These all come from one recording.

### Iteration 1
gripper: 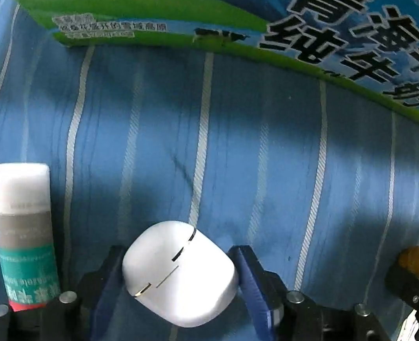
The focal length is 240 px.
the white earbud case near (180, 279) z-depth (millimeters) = 92

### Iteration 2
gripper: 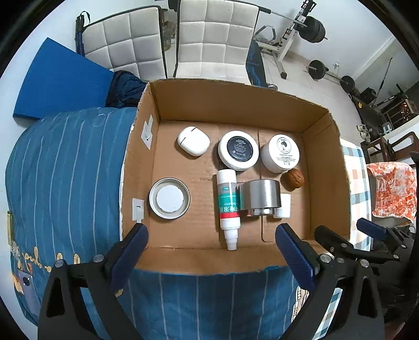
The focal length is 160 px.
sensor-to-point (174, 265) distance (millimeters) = 156
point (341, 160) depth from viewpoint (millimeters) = 209
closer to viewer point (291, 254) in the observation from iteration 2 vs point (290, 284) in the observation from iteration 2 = point (291, 254) in the observation from iteration 2
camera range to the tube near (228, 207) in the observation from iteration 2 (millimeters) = 238
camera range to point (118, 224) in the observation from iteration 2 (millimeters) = 236
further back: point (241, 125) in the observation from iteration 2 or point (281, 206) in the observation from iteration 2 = point (241, 125) in the observation from iteration 2
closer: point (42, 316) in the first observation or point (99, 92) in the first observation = point (42, 316) in the first observation
